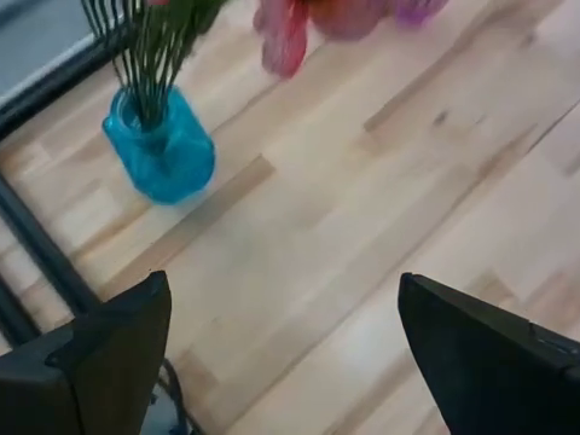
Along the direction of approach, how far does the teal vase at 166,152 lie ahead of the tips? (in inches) 7.0 inches.
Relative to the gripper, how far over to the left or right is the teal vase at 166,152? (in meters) 0.070 meters left.
